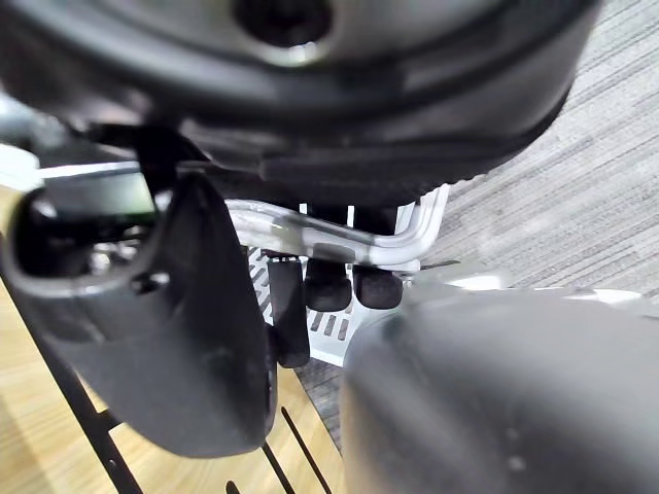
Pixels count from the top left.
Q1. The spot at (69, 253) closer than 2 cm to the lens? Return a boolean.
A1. false

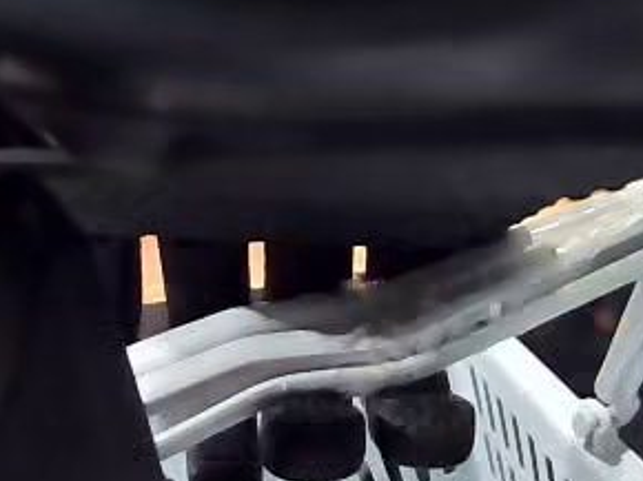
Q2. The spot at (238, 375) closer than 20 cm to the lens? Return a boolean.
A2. true

